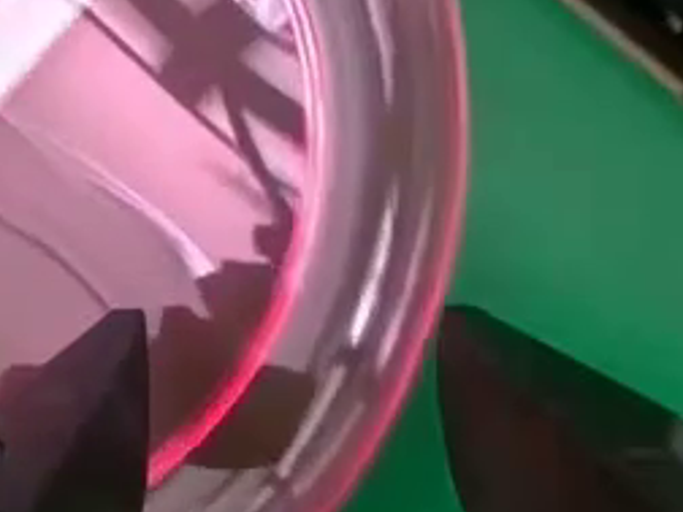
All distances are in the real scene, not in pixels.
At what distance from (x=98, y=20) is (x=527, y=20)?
0.189 ft

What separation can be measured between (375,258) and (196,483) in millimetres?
37

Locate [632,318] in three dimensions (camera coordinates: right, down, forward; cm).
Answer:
(3.5, 0.8, 11.6)

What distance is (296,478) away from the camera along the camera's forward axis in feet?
0.375

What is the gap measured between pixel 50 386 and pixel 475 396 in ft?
0.147

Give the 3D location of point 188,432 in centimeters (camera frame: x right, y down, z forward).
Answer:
(-2.0, 2.3, 11.4)

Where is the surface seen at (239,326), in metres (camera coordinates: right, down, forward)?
(-0.014, 0.009, 0.115)

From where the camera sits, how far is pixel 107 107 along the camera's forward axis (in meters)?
0.117

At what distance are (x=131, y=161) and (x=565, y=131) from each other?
0.186 feet

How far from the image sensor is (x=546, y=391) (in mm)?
85

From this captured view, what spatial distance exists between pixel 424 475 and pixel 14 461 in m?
0.061

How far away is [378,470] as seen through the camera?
0.115 m

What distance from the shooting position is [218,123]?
0.384 ft

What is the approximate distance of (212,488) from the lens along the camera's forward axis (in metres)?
0.114

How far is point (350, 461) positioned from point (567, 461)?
4.1 cm

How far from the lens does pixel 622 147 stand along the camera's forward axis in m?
0.117

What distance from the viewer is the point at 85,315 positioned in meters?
0.115

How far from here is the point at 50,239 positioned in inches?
4.57
